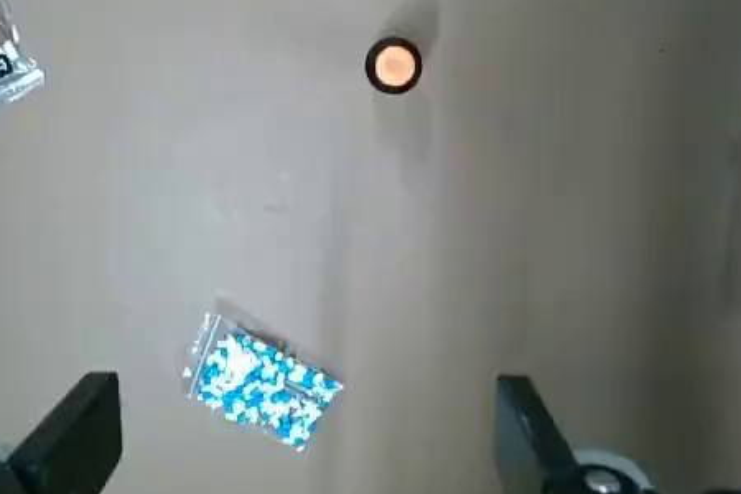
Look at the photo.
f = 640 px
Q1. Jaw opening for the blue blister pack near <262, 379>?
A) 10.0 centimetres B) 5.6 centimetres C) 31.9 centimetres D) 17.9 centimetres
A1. A)

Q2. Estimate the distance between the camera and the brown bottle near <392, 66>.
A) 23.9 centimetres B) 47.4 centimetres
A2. B)

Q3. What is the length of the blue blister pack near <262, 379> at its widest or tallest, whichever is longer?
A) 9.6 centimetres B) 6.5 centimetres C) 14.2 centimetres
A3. C)

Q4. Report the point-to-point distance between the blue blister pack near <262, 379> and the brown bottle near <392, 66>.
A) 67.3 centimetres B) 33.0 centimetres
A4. B)

